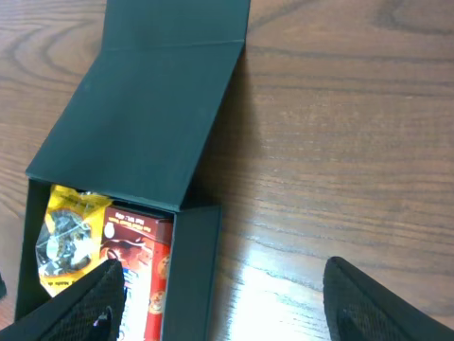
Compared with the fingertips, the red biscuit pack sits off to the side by 6.9 centimeters to the left.
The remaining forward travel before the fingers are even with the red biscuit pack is 13.9 centimeters.
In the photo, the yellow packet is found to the left of the gripper.
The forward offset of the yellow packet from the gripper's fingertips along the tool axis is 16.0 centimeters.
